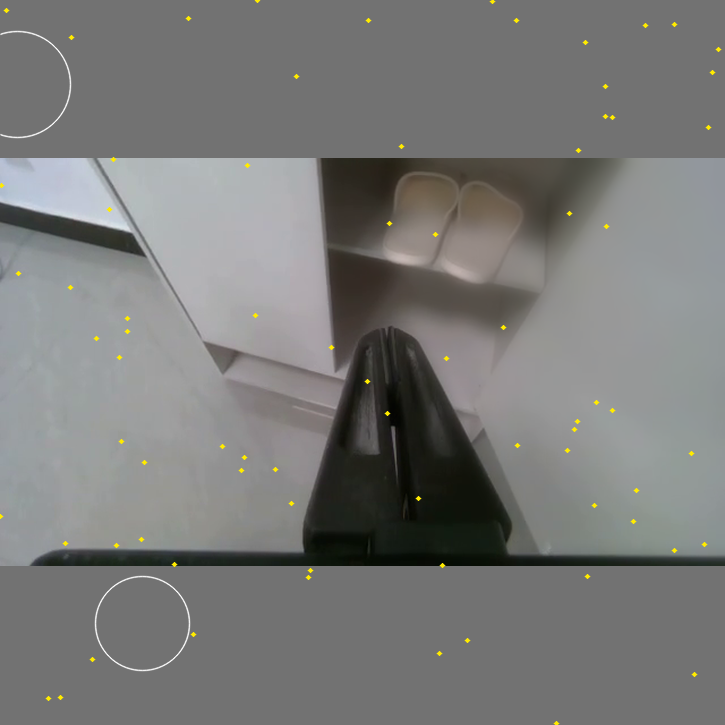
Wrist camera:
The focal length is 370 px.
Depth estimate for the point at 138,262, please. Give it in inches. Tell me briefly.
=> The point at 138,262 sits about 36.6 inches away.
